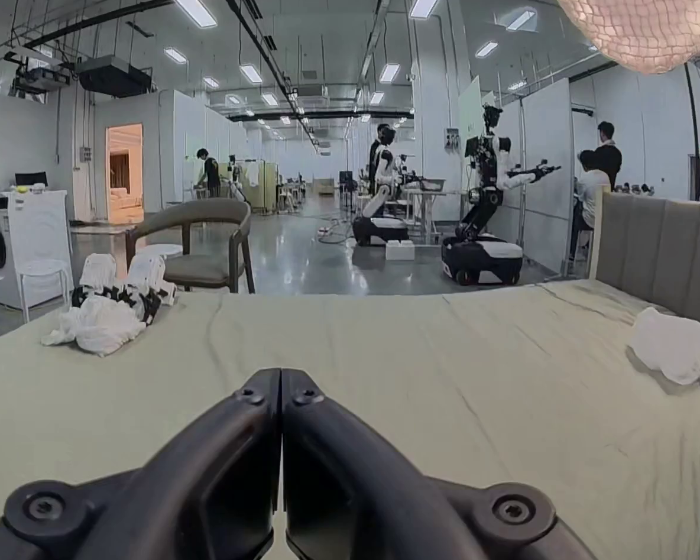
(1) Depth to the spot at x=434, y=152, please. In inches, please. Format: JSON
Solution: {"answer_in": 223.1}
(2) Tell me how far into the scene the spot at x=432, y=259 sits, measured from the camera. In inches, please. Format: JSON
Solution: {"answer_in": 143.6}
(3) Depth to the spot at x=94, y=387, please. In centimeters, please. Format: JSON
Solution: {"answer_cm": 49.9}
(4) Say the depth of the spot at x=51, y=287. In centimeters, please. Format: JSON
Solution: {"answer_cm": 177.5}
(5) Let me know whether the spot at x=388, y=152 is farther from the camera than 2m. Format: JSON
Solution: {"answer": true}
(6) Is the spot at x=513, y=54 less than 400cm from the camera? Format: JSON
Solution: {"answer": false}
